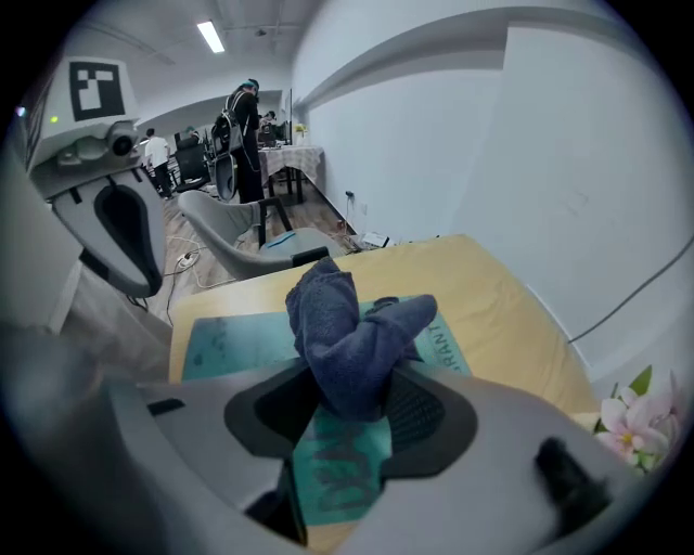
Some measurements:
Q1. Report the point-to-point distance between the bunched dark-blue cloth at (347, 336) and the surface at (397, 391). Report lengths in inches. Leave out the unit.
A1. 1.6

